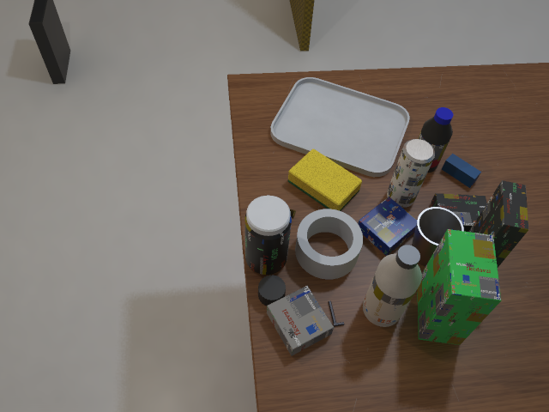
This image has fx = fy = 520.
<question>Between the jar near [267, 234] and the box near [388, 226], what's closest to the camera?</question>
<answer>The jar.</answer>
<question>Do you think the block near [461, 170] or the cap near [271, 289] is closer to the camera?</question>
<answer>The cap.</answer>
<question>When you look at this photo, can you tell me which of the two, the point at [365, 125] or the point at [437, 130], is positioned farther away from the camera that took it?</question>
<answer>The point at [365, 125].</answer>
